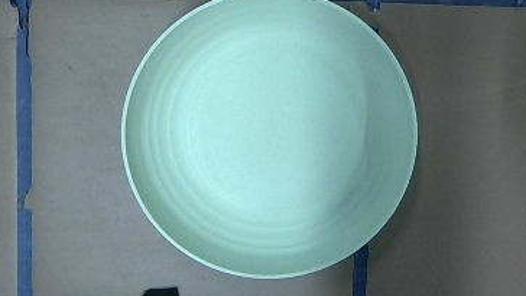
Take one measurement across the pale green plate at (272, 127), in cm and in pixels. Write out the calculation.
True size ≈ 20.1 cm
Opposite edges: (122, 133), (416, 133)
Apparent size = 416 - 122 = 294 px
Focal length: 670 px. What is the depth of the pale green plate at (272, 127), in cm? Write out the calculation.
Depth = focal length * true size / apparent size = 670 * 20.1 / 294 = 45.8 cm
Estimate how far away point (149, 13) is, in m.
0.472
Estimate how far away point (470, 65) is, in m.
0.488
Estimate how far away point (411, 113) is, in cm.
46.1
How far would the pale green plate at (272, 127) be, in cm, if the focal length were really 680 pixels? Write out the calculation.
Depth = focal length * true size / apparent size = 680 * 20.1 / 294 = 46.5 cm
